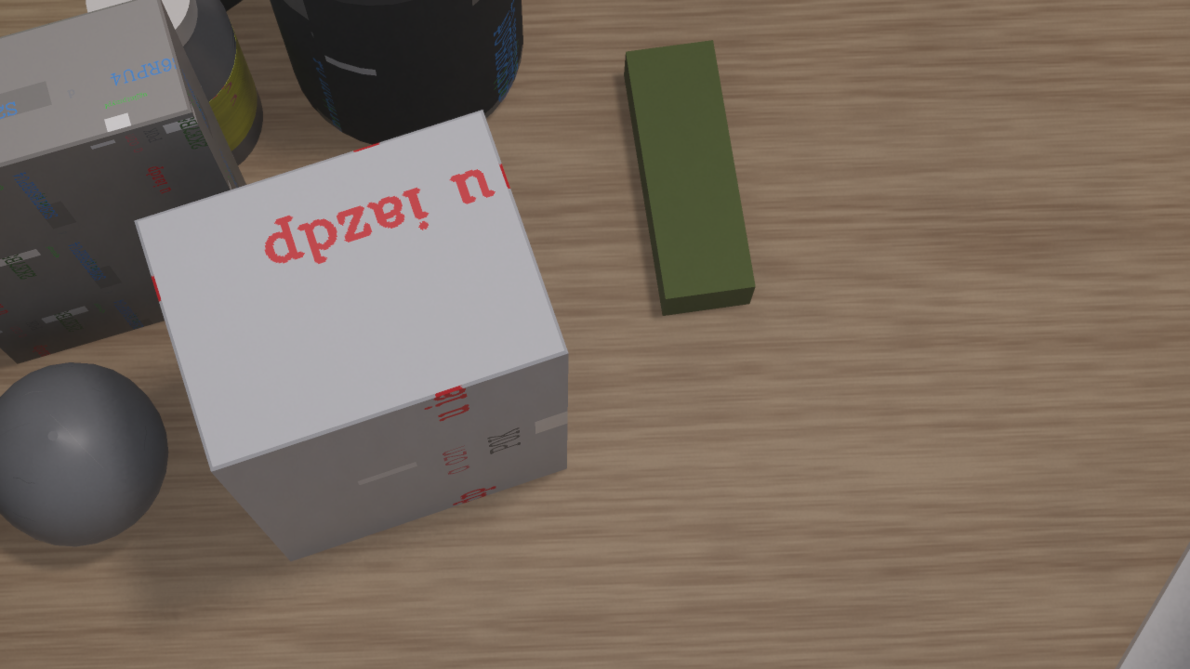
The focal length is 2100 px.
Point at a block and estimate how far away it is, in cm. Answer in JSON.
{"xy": [688, 178], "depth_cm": 68.2}
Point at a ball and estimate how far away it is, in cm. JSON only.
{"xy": [78, 453], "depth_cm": 62.2}
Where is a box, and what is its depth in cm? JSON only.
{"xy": [364, 336], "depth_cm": 52.6}
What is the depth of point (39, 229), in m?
0.576
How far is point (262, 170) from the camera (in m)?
0.703
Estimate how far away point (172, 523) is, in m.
0.673
